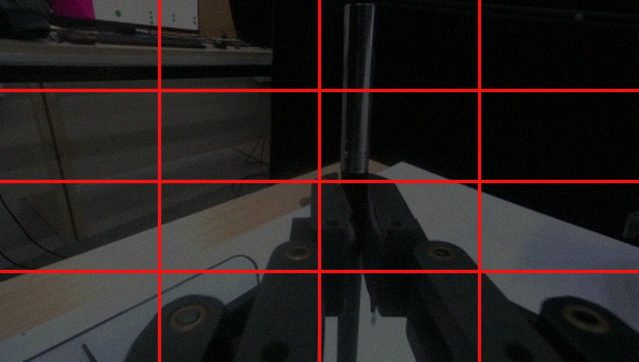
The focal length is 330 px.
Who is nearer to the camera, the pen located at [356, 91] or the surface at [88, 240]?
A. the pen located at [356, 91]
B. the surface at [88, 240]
A
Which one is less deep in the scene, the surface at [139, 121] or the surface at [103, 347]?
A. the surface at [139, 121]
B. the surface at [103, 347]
B
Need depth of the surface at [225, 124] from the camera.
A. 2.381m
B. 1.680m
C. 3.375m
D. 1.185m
B
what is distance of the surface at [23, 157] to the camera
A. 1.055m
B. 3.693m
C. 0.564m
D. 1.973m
A
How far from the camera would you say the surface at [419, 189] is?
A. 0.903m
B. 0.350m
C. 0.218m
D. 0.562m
D
